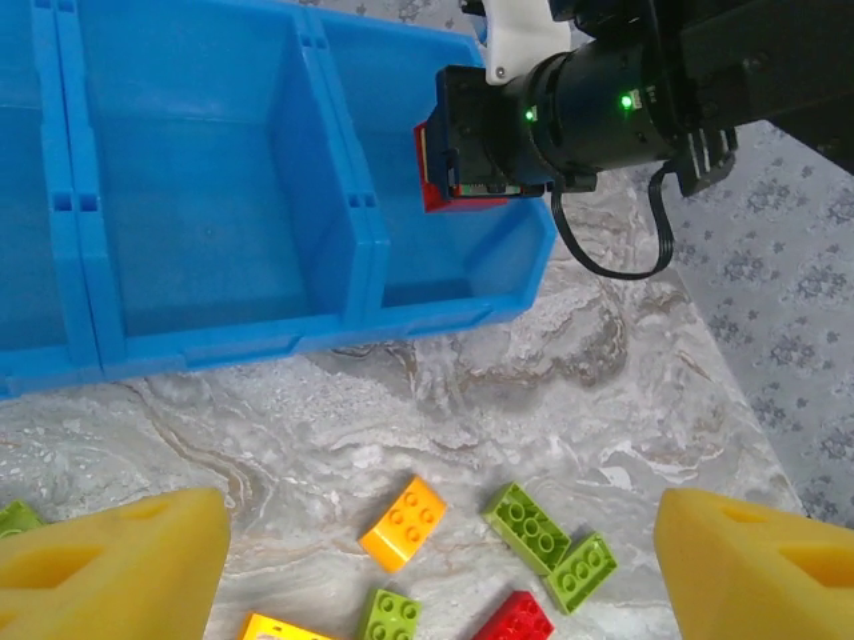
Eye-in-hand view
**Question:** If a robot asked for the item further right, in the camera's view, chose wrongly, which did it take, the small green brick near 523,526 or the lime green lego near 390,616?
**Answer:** The lime green lego.

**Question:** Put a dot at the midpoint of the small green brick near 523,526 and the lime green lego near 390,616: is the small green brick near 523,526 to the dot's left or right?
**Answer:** Right.

